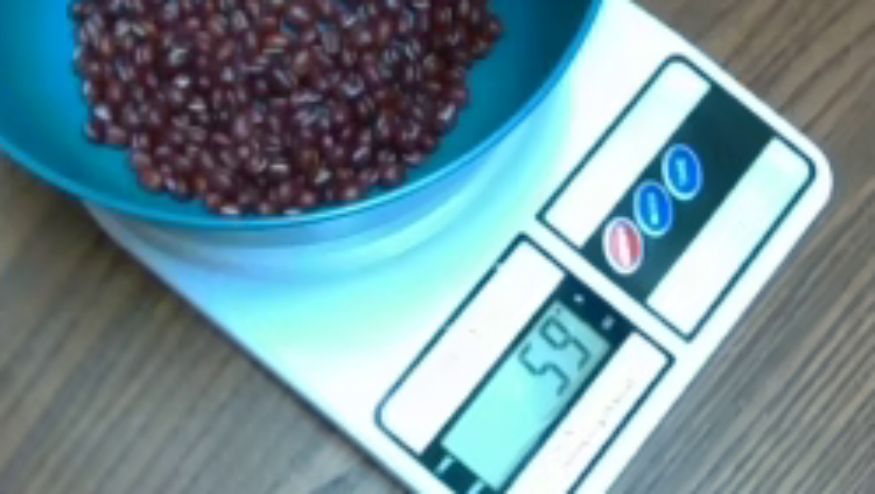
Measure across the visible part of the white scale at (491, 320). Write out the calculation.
Actual span ≈ 14.9 cm
Edge pixels: (310, 400), (638, 12)
Span in pixels = sqrt((638 - 310)^2 + (400 - 12)^2) = 508 px
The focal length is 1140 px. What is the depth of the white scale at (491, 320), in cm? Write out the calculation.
Distance = focal length * actual span / span in pixels = 1140 * 14.9 / 508 = 33.4 cm
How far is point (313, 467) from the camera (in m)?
0.32
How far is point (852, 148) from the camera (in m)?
0.35
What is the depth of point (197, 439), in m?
0.33
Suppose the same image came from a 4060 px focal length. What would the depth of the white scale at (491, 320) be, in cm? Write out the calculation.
Distance = focal length * actual span / span in pixels = 4060 * 14.9 / 508 = 119.1 cm
